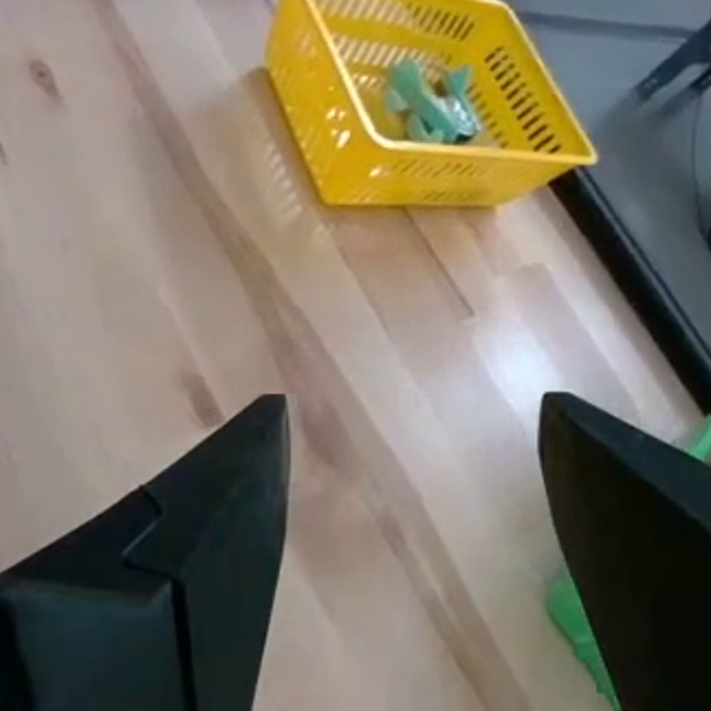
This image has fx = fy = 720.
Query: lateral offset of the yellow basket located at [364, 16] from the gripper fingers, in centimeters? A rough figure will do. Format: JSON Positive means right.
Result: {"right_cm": -1}
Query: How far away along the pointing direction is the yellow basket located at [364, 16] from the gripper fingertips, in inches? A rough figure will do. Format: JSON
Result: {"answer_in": 12}
